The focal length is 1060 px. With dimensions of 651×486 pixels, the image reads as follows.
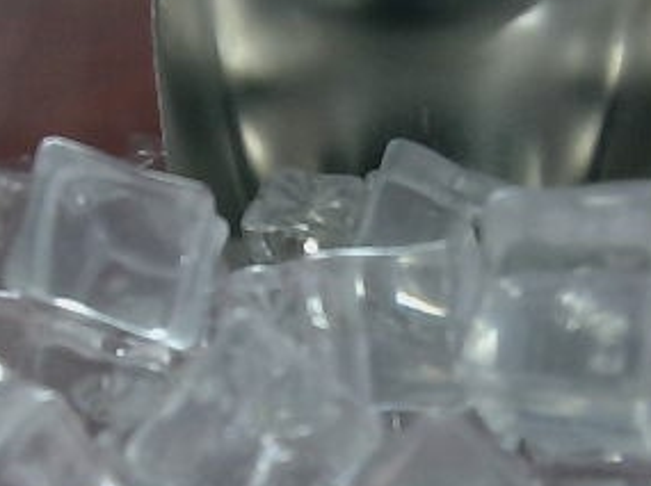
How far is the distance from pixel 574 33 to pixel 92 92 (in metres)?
0.097

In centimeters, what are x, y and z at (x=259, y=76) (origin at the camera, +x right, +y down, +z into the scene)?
(-1.3, -3.1, 20.2)

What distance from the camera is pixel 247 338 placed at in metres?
0.161

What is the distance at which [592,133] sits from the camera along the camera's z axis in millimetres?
199

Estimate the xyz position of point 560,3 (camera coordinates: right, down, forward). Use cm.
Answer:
(4.3, -4.4, 20.2)

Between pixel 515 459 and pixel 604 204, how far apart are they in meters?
0.047

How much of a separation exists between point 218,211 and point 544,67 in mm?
66

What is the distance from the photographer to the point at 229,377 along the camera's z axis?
0.521 feet

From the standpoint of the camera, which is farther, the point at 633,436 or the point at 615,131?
the point at 615,131

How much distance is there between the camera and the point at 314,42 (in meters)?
0.202

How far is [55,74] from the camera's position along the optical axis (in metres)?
0.218

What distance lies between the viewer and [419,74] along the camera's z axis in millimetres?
200

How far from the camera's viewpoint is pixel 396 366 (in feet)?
0.520

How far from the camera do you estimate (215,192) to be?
0.649 feet

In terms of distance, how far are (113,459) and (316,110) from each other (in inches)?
3.13

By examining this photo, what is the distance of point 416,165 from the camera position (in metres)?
0.177

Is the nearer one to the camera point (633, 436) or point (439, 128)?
point (633, 436)

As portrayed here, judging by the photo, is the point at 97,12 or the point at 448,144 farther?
the point at 97,12

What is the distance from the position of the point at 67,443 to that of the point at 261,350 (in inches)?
1.25

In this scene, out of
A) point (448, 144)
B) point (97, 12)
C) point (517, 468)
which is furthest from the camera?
point (97, 12)

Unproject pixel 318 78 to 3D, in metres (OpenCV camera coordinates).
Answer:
(-0.001, -0.031, 0.202)

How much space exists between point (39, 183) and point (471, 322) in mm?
74

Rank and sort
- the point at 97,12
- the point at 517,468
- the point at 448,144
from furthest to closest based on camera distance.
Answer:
the point at 97,12 → the point at 448,144 → the point at 517,468
